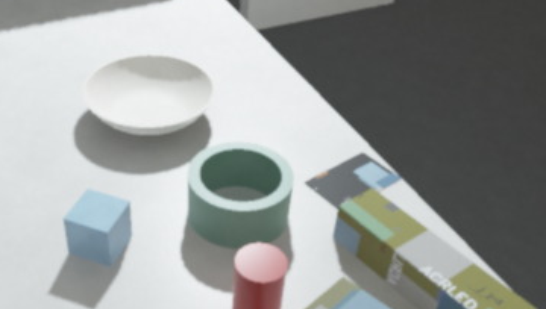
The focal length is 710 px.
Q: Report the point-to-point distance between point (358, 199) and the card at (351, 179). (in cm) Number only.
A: 8.4
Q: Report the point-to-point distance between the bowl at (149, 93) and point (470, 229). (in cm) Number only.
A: 143.1
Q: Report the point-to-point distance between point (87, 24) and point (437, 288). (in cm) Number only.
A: 59.6
